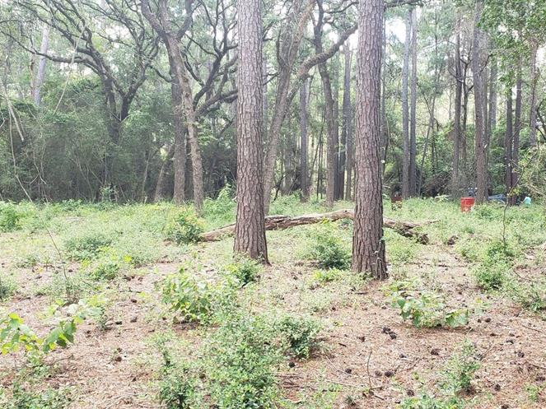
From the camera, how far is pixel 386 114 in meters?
27.2

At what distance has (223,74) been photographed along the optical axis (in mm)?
18441

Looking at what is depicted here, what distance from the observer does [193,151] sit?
565 inches

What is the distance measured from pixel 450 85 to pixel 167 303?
2409cm

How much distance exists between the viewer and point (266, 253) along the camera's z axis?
7349 millimetres

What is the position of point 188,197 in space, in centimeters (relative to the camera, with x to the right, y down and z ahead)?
(-442, -35, 2502)

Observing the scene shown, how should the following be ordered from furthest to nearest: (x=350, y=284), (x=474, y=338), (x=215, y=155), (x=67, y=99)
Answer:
(x=215, y=155) > (x=67, y=99) > (x=350, y=284) > (x=474, y=338)

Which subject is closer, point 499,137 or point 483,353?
point 483,353

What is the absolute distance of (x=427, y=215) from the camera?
46.8ft

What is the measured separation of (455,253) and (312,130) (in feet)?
75.9

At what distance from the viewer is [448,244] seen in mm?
9389

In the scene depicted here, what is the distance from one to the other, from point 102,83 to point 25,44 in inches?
248

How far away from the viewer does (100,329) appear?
471 centimetres

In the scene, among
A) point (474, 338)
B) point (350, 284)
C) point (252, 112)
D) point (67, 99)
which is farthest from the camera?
point (67, 99)

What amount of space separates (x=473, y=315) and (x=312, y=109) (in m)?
29.7

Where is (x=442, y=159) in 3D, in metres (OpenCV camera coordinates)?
(10.98, -2.94, 28.54)

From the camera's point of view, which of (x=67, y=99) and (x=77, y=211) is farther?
(x=67, y=99)

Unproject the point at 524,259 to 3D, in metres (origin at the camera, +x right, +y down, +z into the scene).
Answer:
(4.23, 0.93, 7.26)

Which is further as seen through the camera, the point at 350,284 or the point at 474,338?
the point at 350,284

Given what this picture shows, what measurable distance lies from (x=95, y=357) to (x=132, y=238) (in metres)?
5.93

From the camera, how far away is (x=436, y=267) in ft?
23.1

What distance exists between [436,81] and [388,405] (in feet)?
91.1

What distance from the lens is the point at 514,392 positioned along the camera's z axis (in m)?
3.00
